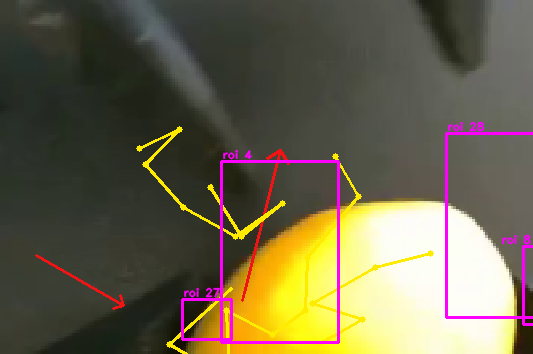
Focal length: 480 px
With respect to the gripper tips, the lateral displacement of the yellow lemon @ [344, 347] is 7 mm to the left.
